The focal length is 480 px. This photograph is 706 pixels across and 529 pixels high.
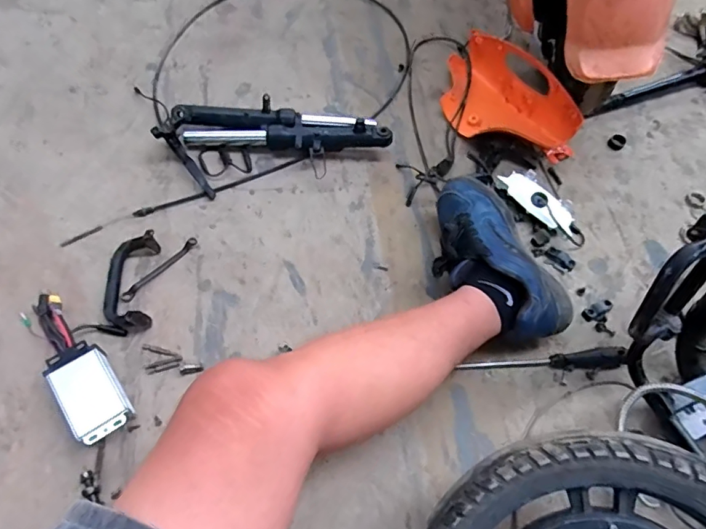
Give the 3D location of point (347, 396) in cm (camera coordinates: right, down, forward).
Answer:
(-0.5, 13.0, 47.3)

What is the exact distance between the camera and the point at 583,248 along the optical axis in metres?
0.820

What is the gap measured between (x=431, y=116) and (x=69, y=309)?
70.8 cm

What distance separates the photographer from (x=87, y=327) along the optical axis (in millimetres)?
663

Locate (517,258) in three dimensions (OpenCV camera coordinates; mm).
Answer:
(229, -8, 676)

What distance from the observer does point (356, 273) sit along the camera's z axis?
2.522ft

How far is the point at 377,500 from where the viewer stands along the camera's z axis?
1.956 feet

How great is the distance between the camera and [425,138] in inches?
36.20

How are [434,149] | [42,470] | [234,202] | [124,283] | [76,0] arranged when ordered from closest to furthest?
[42,470]
[124,283]
[234,202]
[434,149]
[76,0]

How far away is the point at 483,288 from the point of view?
0.662 meters

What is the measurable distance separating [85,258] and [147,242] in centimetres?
9.6

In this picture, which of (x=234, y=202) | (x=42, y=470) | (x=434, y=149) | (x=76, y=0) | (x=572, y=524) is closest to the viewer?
(x=572, y=524)

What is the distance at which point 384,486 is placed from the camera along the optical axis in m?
0.605

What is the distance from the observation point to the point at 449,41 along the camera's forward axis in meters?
1.068

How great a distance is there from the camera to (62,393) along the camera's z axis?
59.6 centimetres

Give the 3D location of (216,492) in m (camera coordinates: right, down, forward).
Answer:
(-0.106, 0.177, 0.370)

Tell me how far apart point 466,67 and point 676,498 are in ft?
2.704

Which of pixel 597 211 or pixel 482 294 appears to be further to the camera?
pixel 597 211

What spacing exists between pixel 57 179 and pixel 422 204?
2.041 feet

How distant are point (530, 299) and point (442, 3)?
81.1cm

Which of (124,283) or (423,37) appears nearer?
(124,283)

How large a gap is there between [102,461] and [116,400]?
7.2cm

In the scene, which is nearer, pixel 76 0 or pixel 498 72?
pixel 498 72
